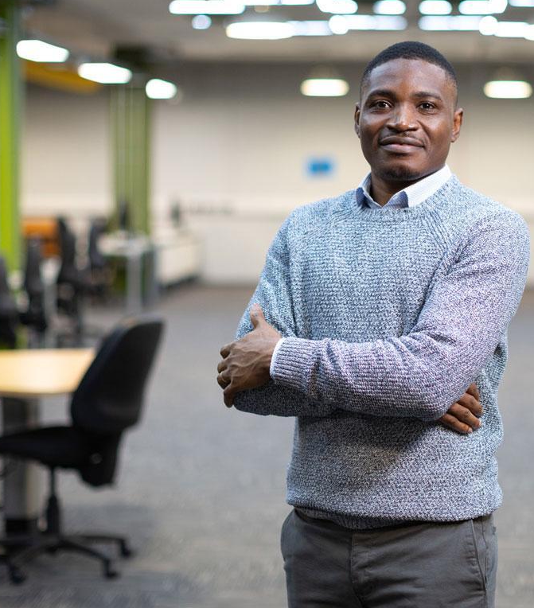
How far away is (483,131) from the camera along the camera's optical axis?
1672 centimetres

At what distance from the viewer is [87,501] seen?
16.3ft

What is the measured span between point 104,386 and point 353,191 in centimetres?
233

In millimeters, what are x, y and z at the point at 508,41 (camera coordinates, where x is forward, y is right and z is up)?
(13807, 3299, 3576)

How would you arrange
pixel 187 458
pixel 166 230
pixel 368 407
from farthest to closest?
pixel 166 230 → pixel 187 458 → pixel 368 407

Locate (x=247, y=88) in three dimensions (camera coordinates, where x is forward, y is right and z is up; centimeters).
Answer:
(1704, -32, 363)

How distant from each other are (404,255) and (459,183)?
7.5 inches

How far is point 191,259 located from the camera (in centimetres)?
1627

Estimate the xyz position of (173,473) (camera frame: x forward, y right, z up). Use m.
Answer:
(5.49, -0.51, -0.92)

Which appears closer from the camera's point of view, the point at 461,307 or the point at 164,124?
the point at 461,307

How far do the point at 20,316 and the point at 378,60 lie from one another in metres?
7.37

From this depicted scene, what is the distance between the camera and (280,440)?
6232mm

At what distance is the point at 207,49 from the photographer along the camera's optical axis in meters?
15.6

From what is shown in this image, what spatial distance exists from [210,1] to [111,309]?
15.0 ft

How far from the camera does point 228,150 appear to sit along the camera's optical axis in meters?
17.1

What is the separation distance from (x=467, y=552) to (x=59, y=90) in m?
16.6

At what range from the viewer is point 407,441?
1639 millimetres

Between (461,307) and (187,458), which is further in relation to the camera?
(187,458)

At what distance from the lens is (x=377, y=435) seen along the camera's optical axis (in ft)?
5.43

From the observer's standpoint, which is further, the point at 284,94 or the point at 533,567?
the point at 284,94

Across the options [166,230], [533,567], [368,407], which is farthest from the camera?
[166,230]

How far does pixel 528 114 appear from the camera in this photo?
16658 millimetres

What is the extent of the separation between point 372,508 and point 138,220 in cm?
1326
